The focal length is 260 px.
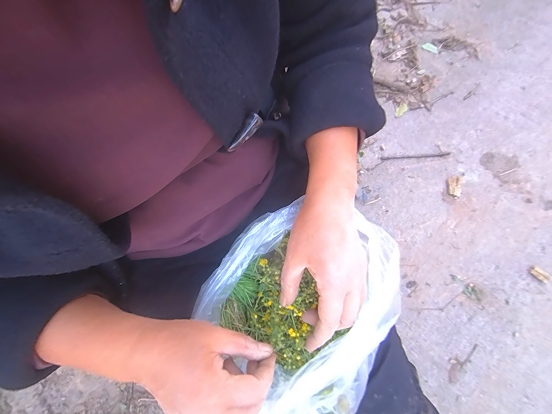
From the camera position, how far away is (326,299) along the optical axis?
22.7cm

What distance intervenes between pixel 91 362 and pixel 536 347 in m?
0.819

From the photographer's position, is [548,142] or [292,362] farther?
[548,142]

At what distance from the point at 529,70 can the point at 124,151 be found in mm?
1290

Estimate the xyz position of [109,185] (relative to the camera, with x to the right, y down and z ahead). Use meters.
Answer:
(-0.115, -0.015, 0.177)

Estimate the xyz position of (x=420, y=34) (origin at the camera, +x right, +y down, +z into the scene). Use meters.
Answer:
(0.550, -0.655, 0.972)

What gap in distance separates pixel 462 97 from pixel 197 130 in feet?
3.310

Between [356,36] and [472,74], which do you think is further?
[472,74]

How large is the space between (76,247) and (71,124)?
78 millimetres

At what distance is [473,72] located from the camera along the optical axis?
88.1 cm

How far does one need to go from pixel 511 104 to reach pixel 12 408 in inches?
62.03

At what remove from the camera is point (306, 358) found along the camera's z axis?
263mm

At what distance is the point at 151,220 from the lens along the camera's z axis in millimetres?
254

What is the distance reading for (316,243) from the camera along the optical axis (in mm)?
231

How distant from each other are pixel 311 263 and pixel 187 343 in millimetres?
128

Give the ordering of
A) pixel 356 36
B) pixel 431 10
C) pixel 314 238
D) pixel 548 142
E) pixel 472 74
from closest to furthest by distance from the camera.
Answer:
pixel 314 238
pixel 356 36
pixel 548 142
pixel 472 74
pixel 431 10

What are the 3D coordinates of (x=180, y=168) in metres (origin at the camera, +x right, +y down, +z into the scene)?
(-0.074, -0.030, 0.197)

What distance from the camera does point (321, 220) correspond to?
0.233 m

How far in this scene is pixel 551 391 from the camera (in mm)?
525

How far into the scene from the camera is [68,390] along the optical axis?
575mm

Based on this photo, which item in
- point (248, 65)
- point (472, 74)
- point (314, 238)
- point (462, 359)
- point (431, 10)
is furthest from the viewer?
point (431, 10)

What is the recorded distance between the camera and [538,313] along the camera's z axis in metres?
0.587
